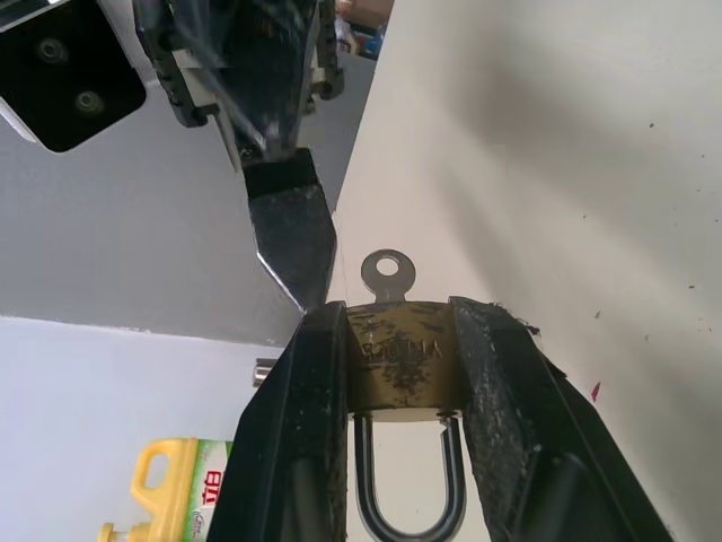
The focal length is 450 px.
Measured from the camera, the closer of the brass padlock at (404, 361) and the spot at (496, 52) is the brass padlock at (404, 361).
Going straight from the key at (388, 274) to the brass padlock at (404, 361) covers 5.1 centimetres.
In this image, the depth of the spot at (270, 425) is roughly 6.4 centimetres.
The distance separating the spot at (496, 52) and the spot at (417, 381) is roughly 24.1 centimetres.
Of the pair the key at (388, 274) and the spot at (489, 472), the one farther out is the key at (388, 274).
